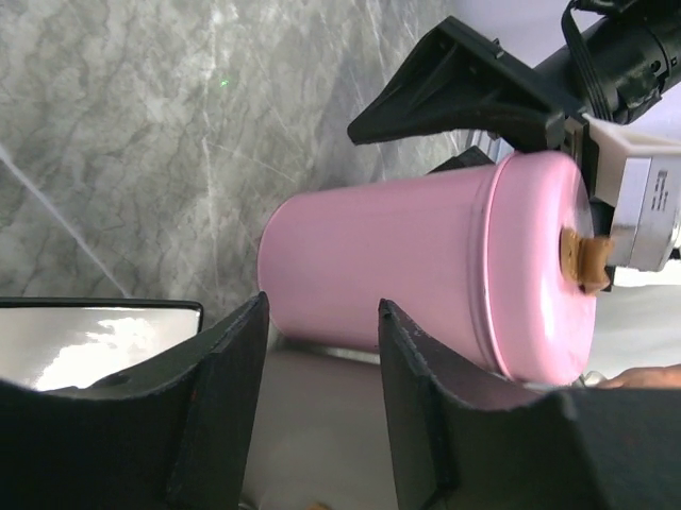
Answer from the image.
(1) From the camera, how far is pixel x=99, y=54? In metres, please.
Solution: ~0.188 metres
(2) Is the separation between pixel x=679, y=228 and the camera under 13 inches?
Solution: yes
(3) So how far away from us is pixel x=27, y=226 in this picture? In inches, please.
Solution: ~6.6 inches
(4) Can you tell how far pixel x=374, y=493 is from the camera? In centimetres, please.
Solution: ~17.5 centimetres
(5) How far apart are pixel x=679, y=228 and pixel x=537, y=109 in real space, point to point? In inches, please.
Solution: ~3.0 inches
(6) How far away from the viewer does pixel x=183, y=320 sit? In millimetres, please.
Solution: ~188 millimetres
